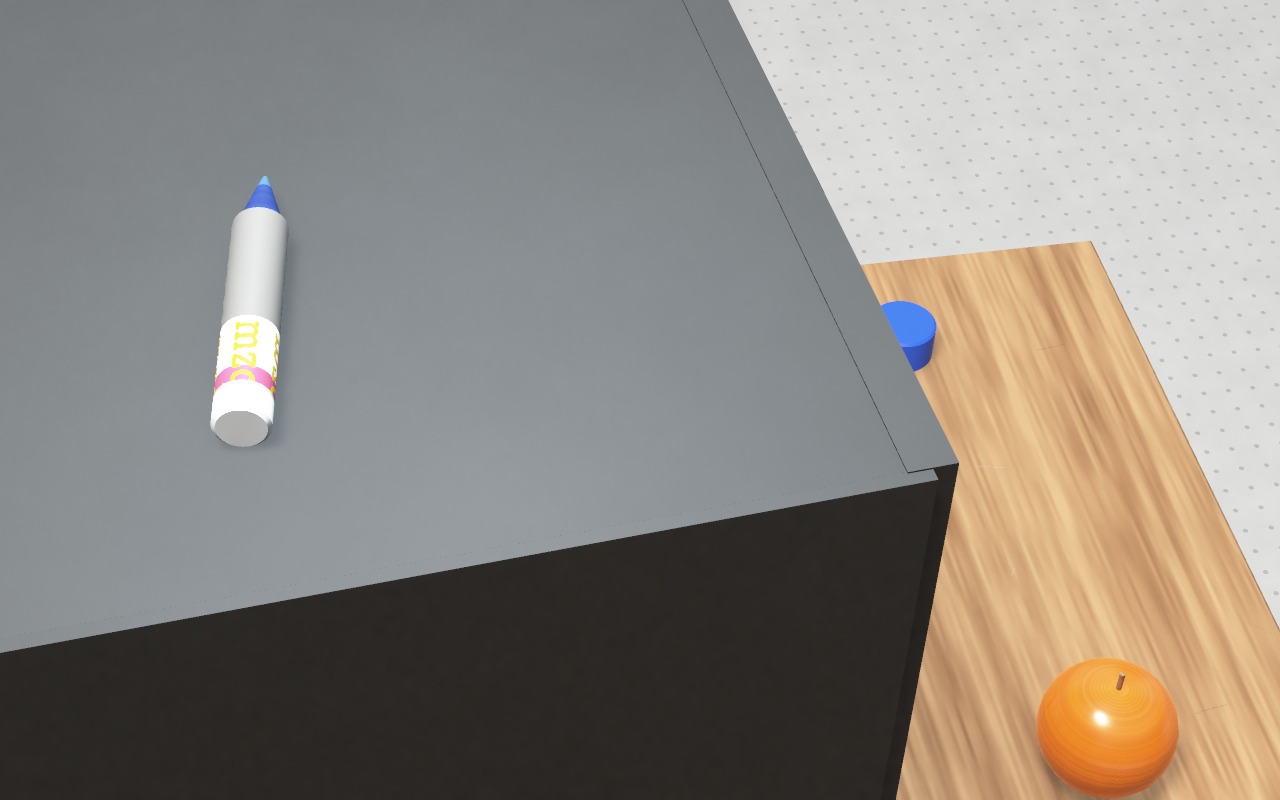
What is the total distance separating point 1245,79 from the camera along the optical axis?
295.6cm

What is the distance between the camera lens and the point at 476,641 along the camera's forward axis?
1.750 feet

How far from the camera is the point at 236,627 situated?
1.665 feet

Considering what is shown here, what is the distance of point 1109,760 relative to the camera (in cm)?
98.9

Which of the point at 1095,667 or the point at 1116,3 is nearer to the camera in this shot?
the point at 1095,667

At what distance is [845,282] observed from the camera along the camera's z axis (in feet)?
1.91

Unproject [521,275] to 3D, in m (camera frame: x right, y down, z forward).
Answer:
(-0.030, -0.031, 0.582)

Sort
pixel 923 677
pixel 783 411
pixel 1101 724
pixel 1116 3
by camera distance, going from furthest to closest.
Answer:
pixel 1116 3 → pixel 923 677 → pixel 1101 724 → pixel 783 411

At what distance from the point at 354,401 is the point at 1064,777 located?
550 millimetres

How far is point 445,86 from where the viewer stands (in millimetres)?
635

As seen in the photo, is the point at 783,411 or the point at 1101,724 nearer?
the point at 783,411

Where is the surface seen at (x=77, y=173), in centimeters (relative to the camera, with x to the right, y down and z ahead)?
(-14.8, -6.0, 60.4)

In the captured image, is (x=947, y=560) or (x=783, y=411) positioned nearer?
(x=783, y=411)

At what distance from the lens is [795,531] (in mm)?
536

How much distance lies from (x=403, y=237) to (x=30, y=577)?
137 mm

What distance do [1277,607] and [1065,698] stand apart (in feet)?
4.64

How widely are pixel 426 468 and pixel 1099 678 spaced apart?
1.774 ft

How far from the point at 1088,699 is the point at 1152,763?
39mm

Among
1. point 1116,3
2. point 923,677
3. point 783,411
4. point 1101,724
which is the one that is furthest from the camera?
point 1116,3

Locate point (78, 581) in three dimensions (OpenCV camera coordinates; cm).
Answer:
(-12.4, 4.0, 50.7)

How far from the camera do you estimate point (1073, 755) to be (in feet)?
3.27

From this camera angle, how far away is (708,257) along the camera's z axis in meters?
0.59

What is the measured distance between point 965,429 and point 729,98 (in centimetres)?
57.6
